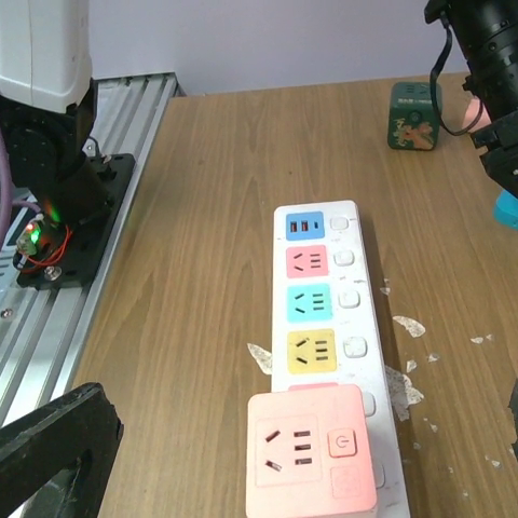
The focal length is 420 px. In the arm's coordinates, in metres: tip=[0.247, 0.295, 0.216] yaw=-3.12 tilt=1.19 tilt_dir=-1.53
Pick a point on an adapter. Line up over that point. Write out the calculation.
Adapter: at (309, 468)
Where the gripper would land: (326, 514)
Error right in the picture: about -0.008 m
Error up in the picture: about 0.019 m
Picture right, in the arm's axes = (cos(yaw), sin(yaw)) = (cos(-3.12), sin(-3.12)) = (-1.000, -0.022)
Picture up, in the arm's axes = (-sin(yaw), cos(yaw)) = (0.022, -1.000)
Move = error right * picture right + error up * picture up = -0.008 * (-1.000, -0.022) + 0.019 * (0.022, -1.000) = (0.008, -0.019) m
Target = tip + move = (0.247, 0.295) + (0.008, -0.019) = (0.255, 0.276) m
Distance to move = sqrt(0.008^2 + (-0.019)^2) = 0.021 m
Lined up to begin with (within 0.02 m)? 0.021 >= 0.02, so no
